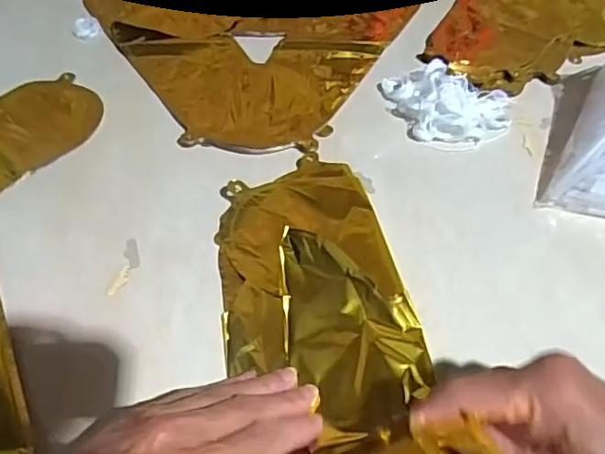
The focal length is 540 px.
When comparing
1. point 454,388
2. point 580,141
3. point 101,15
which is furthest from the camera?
point 101,15

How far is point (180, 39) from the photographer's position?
22.93 inches

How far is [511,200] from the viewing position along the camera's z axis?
45.8cm

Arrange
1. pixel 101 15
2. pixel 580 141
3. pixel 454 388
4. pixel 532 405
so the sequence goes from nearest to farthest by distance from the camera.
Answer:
1. pixel 532 405
2. pixel 454 388
3. pixel 580 141
4. pixel 101 15

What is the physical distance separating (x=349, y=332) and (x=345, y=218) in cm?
10.0

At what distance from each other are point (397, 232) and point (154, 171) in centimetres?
21.2

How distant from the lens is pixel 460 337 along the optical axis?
376mm

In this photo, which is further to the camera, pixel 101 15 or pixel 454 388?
pixel 101 15

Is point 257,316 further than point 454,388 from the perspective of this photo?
Yes

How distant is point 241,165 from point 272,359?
0.602ft

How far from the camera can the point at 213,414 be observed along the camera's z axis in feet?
0.947

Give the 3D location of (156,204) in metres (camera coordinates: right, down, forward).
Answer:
(-0.119, -0.018, 0.443)

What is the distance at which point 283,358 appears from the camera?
358mm

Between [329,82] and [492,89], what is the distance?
0.534 ft

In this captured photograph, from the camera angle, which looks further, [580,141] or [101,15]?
[101,15]

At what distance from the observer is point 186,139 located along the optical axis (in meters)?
0.486

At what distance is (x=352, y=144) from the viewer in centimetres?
49.0

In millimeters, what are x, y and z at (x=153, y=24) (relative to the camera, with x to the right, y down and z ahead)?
(-162, -221, 591)

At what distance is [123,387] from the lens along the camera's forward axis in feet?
1.124

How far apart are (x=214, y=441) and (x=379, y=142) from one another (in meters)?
0.312

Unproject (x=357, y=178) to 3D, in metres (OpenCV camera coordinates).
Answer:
(0.046, -0.041, 0.457)

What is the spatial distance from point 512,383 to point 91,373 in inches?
10.98

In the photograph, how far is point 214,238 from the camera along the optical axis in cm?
42.1
